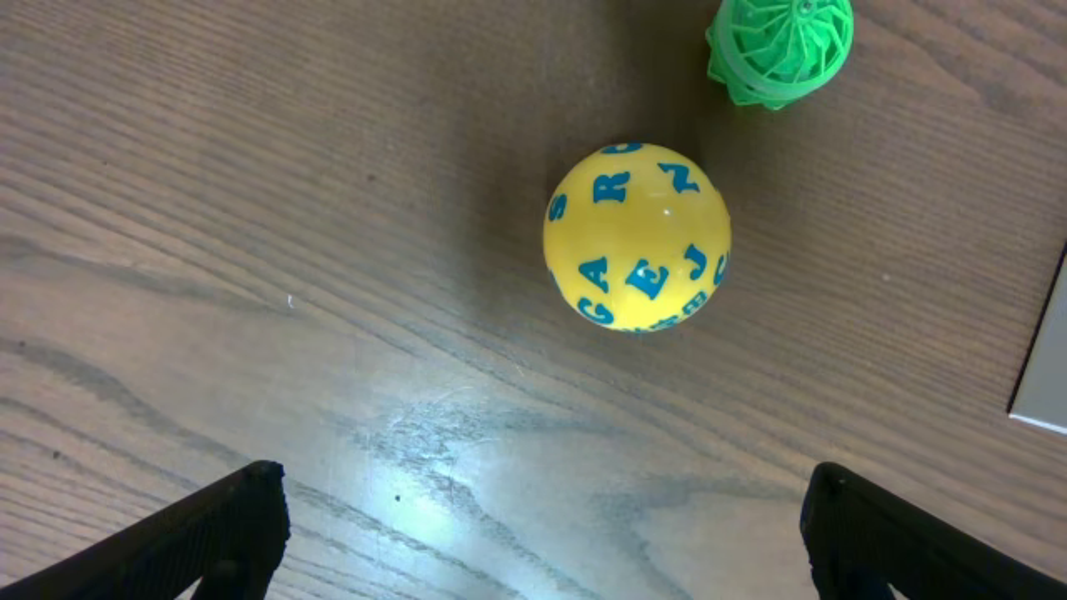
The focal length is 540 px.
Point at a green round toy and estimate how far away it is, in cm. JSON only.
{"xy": [779, 40], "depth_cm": 20.0}
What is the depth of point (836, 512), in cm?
8.7
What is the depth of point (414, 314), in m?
0.228
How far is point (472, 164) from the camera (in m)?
0.227
